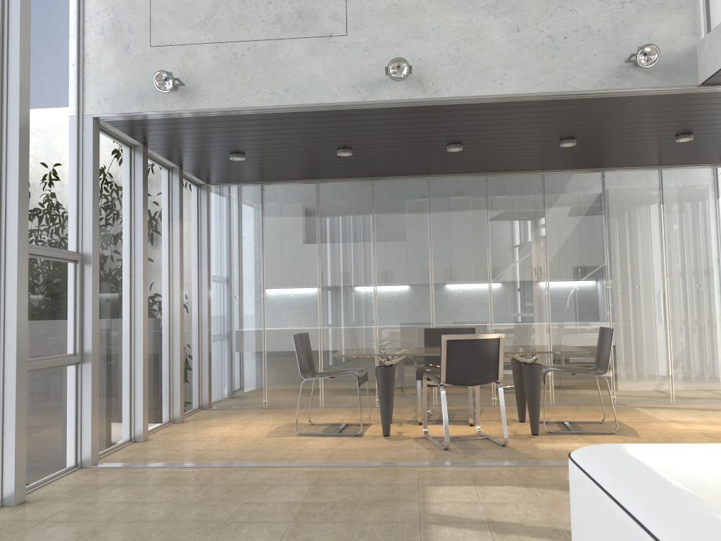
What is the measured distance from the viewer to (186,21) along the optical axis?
4.84 meters

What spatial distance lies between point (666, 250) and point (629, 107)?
2.78 metres

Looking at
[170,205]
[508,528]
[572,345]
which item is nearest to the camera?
[508,528]

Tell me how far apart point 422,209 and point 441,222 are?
0.89 ft

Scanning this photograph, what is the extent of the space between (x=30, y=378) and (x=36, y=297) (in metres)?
0.54

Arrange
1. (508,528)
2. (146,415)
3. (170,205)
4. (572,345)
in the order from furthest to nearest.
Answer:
(572,345)
(170,205)
(146,415)
(508,528)

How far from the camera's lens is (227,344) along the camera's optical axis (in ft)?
24.5

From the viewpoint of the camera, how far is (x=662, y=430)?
18.4 feet

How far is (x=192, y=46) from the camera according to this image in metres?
4.83

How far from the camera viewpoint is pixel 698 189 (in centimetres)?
713

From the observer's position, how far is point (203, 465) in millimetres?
4628

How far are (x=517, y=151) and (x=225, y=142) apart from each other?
9.41ft

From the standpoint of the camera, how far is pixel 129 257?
18.6 feet

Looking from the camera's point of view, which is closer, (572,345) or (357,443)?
(357,443)

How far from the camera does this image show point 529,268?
7242 millimetres

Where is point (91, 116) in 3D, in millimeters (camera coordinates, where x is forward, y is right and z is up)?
(4856, -2094, 1196)

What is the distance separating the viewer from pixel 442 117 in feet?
16.8

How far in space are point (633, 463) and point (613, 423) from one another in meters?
4.72

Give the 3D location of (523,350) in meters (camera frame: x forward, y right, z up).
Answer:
(5.61, 1.46, -0.72)

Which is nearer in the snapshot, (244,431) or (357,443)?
(357,443)

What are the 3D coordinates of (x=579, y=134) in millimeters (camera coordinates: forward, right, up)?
(5745, 2018, 1247)

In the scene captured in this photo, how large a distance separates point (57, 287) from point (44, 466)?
1.25m
